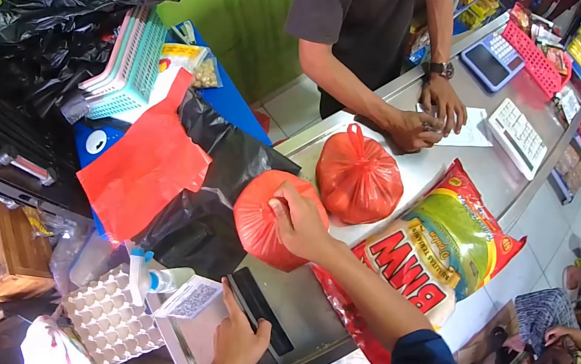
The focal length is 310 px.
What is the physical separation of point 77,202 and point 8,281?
0.472 meters

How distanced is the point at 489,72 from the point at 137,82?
1.217 metres

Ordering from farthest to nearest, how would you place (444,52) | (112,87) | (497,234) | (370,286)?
(444,52)
(112,87)
(497,234)
(370,286)

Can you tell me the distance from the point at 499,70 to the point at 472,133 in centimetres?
57.9

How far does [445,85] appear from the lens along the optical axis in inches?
26.18

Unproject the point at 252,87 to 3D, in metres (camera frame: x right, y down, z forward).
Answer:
(-0.182, -0.465, 1.485)

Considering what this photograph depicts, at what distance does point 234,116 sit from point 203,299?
16.60 inches

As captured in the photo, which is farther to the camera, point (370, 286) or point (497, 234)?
point (497, 234)

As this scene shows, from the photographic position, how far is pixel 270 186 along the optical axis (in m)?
0.558

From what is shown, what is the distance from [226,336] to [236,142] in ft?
1.305

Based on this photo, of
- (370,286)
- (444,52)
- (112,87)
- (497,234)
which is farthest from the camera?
(444,52)

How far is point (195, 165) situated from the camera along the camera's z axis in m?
0.623

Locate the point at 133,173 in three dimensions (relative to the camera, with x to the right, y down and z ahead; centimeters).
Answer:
(-35.1, -1.4, 63.8)

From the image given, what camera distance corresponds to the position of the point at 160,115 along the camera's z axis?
26.09 inches

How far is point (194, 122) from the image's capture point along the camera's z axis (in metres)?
0.616

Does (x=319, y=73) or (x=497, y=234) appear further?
(x=319, y=73)

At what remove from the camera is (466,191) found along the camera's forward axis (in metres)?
0.552

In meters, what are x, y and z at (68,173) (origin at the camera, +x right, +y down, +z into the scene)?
(-0.646, -0.009, 0.744)

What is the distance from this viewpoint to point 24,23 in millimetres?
390

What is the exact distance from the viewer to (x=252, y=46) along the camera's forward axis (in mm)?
1245

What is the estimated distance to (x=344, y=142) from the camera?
1.954ft

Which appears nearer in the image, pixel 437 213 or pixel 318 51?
pixel 437 213

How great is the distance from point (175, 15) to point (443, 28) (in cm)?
82.4
